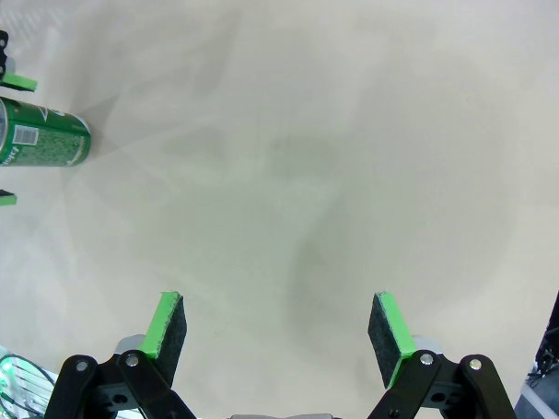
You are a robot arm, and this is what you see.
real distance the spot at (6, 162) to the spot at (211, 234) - 7.3 inches
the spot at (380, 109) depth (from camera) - 10.9 inches
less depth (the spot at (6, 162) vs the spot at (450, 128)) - the spot at (6, 162)
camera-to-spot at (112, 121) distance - 11.4 inches
